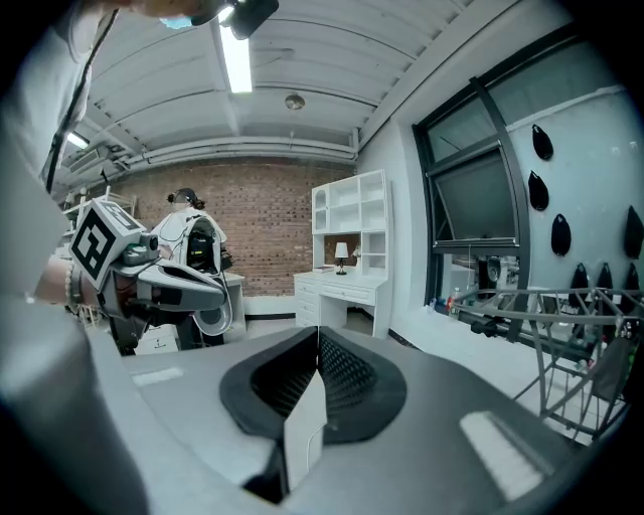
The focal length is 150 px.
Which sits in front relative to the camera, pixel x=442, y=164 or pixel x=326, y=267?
pixel x=442, y=164
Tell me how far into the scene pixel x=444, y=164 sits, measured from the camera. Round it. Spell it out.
one hundred ten centimetres
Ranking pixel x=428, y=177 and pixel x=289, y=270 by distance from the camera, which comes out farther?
pixel x=289, y=270
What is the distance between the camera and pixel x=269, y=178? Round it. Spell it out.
two hundred seven centimetres
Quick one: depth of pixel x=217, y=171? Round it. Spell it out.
one hundred eighty-nine centimetres
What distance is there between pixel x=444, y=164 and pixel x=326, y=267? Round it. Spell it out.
one hundred eighty centimetres
